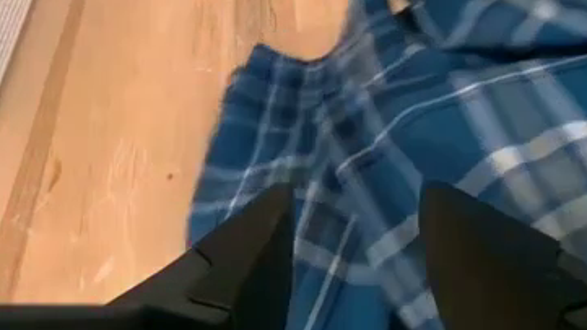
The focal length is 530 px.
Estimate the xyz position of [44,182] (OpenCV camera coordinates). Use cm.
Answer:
(-13.5, 0.9, 28.8)

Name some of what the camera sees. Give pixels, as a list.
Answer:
- plaid shirt [356, 191]

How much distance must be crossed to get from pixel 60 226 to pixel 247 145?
104mm

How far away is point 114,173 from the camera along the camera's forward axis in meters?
0.288

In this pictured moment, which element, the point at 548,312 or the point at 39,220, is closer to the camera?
the point at 548,312

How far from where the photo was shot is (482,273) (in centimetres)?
7.8

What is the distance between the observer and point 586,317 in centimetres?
5.7

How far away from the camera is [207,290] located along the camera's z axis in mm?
66

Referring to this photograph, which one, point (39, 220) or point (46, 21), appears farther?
point (46, 21)

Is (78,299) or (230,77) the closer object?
(78,299)

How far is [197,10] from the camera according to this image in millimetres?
352

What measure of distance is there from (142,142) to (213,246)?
0.762 ft

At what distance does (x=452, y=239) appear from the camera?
0.089m

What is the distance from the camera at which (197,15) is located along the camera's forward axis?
0.349m

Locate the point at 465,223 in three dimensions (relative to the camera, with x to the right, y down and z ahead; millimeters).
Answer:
(27, 9, 84)

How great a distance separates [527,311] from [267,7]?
1.029ft

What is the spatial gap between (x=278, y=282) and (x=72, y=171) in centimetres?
23.7

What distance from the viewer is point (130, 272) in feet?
0.848
